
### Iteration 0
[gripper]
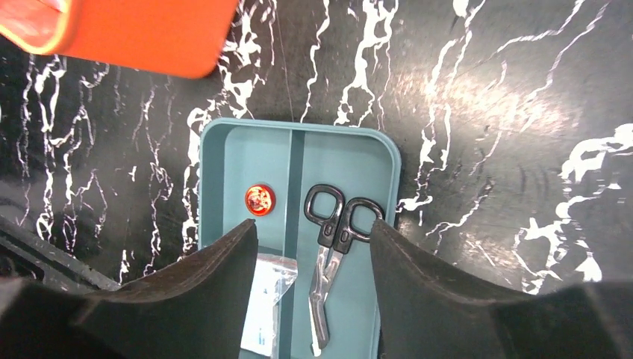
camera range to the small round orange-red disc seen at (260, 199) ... 266 mm

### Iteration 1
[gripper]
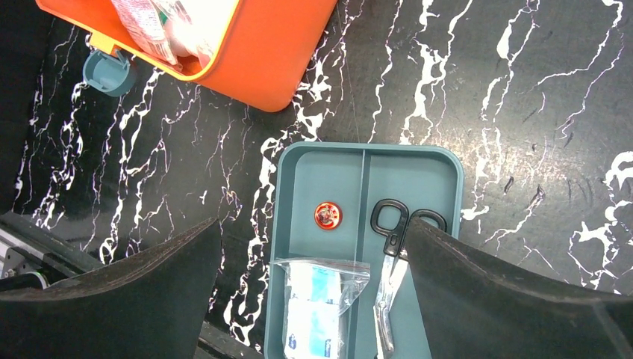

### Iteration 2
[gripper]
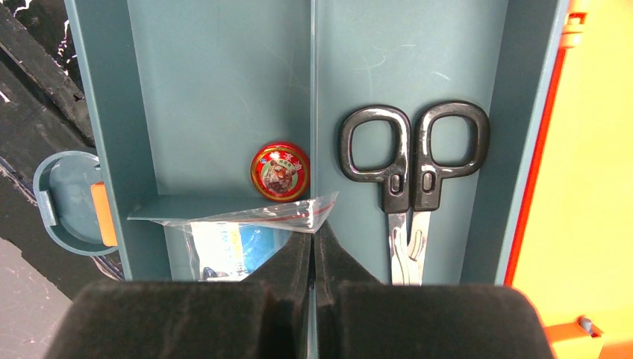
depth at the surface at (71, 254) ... 282 mm

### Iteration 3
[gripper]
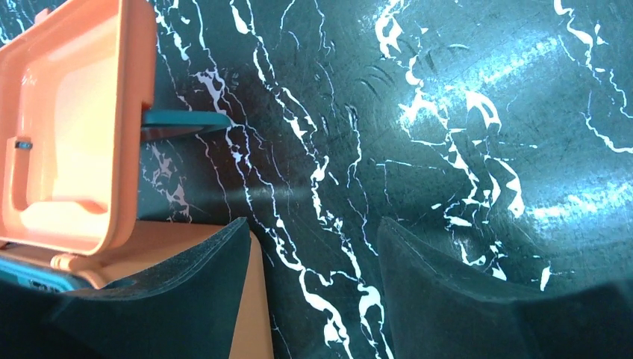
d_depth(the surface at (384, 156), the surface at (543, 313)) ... 175 mm
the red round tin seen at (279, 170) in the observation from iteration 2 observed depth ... 134 mm

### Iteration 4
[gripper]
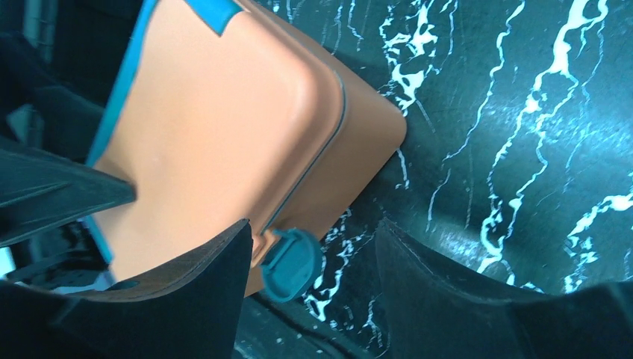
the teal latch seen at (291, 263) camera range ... 207 mm
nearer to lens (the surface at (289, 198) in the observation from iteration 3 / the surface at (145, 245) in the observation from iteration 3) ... the surface at (145, 245) in the observation from iteration 3
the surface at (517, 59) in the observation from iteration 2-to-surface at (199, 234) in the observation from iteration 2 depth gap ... 28 mm
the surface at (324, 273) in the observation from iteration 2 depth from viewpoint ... 84 mm
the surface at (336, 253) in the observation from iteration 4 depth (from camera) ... 313 mm
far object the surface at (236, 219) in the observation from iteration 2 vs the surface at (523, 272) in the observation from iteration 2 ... the surface at (523, 272) in the observation from iteration 2
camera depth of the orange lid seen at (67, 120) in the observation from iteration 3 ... 237 mm
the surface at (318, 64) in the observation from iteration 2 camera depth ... 127 mm
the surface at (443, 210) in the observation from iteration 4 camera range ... 258 mm
